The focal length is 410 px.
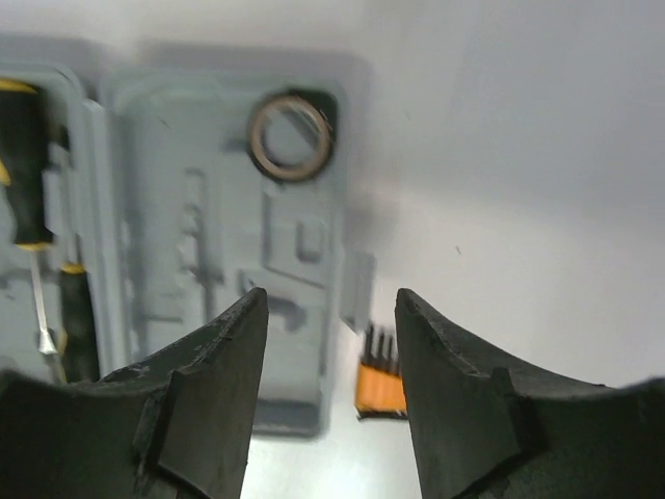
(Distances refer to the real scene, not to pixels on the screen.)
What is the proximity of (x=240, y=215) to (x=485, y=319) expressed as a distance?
152 millimetres

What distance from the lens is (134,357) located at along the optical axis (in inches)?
9.14

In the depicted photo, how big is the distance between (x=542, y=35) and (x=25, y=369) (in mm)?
350

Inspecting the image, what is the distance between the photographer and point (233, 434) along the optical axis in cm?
9.6

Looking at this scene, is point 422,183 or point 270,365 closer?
point 422,183

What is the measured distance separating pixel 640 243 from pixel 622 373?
0.263ft

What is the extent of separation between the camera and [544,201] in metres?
0.220

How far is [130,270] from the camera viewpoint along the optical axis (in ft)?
0.761

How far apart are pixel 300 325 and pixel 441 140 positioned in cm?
12.9

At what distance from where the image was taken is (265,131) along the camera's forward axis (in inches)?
8.01

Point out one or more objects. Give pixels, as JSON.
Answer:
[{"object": "small dark ring", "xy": [291, 135]}]

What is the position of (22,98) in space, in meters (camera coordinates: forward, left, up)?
(0.198, 0.155, 0.075)

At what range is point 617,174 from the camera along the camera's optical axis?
0.214 m

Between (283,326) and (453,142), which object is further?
(283,326)

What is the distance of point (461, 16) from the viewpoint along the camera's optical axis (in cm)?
20.0

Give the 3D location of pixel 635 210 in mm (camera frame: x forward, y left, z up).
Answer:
(218, -163, 21)

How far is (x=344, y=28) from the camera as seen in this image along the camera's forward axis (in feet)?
0.669
